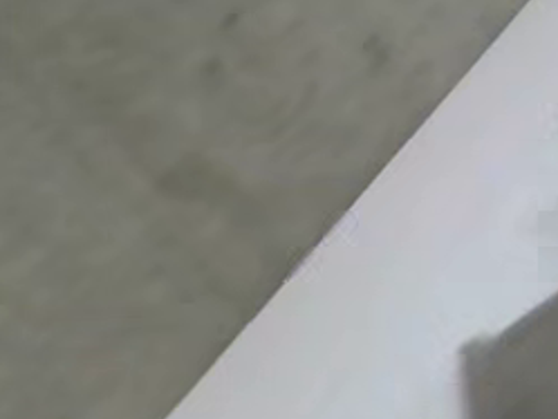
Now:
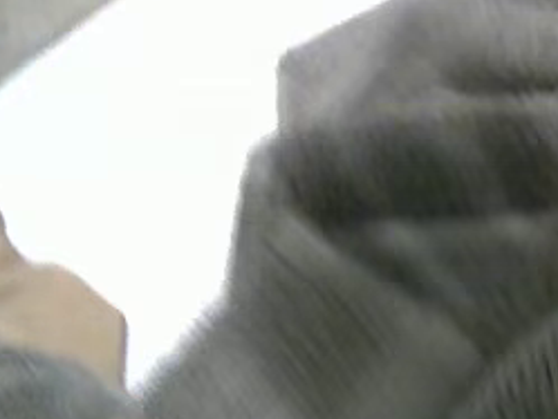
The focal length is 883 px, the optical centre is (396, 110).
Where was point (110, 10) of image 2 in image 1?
out of view
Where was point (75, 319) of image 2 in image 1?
out of view
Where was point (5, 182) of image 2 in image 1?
out of view
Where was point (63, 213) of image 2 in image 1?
out of view
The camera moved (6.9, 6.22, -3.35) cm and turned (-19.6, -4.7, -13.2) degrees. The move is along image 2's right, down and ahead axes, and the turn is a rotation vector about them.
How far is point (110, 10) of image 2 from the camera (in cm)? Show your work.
In image 1: out of view, so can't triangulate
Estimated depth ≈ 64.2 cm
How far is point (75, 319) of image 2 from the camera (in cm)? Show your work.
In image 1: out of view, so can't triangulate
Estimated depth ≈ 30.9 cm
